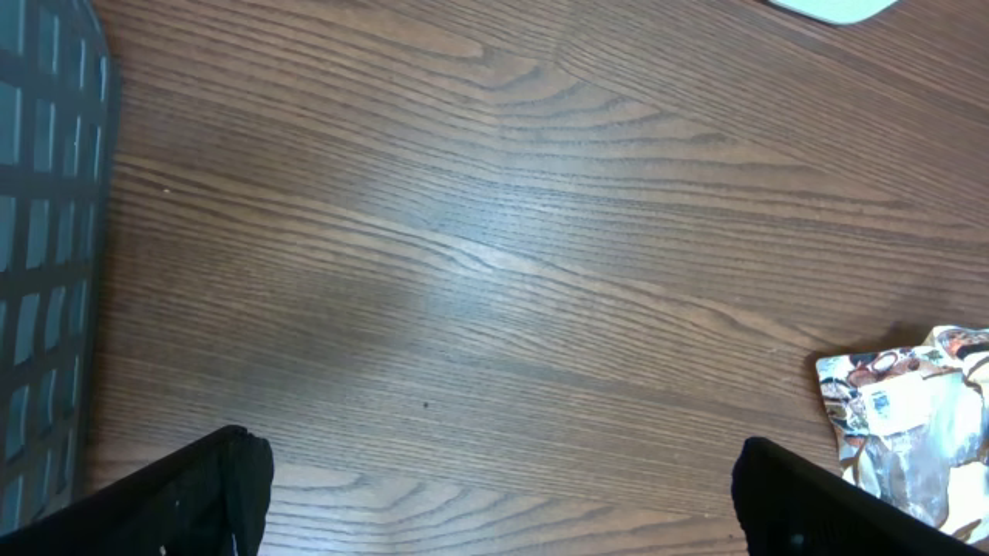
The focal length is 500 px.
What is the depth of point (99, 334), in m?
0.281
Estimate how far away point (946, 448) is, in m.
0.394
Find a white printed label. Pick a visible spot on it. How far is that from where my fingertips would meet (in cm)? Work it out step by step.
Where the fingertips would meet: pixel (492, 456), depth ≈ 9.5 cm
White printed label: pixel (898, 396), depth ≈ 37.7 cm
Forward = object depth − fingertip depth = 37.7 − 9.5 = 28.2 cm
Right of the fingertips ≈ 30.5 cm
Down from the fingertips ≈ 5.5 cm
Total distance = √(forward² + right² + down²) = √(28.2² + 30.5² + 5.5²) = 41.9 cm
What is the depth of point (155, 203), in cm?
28.2
